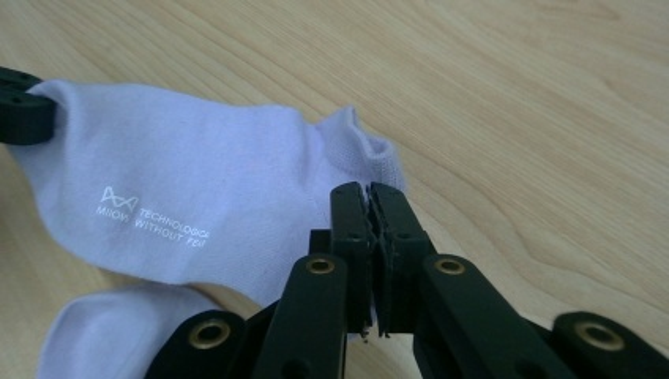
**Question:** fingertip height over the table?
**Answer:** To bring its tips level with the table, the hand must descend 0.047 metres.

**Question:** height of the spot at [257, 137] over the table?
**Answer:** Relative to the table, the height of the spot at [257, 137] is 0.023 metres.

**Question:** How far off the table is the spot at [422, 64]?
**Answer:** Relative to the table, the height of the spot at [422, 64] is 0.000 metres.

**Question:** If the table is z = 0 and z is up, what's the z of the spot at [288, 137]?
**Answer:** Measured up from the table, the spot at [288, 137] is at 0.021 metres.

